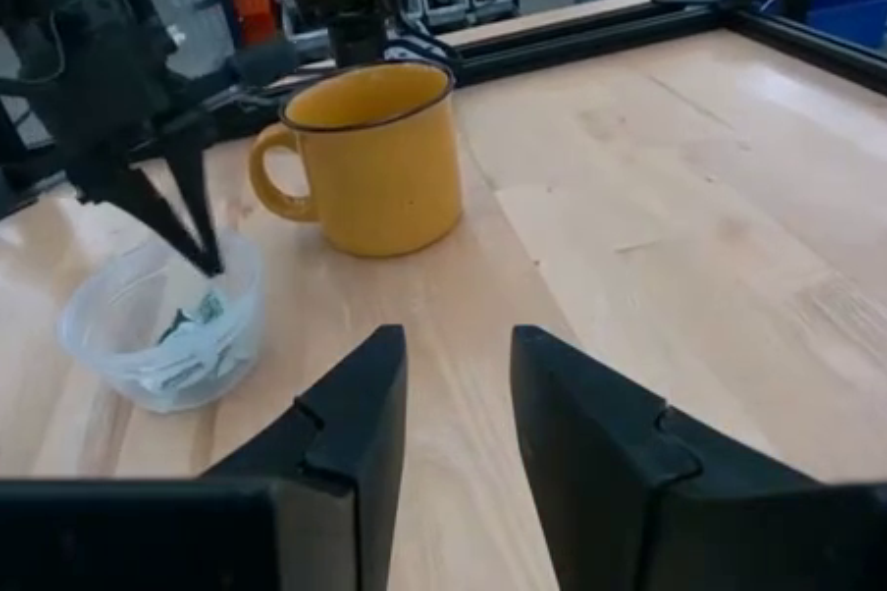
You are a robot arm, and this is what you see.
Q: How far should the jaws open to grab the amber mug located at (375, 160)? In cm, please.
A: 9.3
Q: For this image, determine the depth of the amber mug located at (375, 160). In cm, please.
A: 36.3
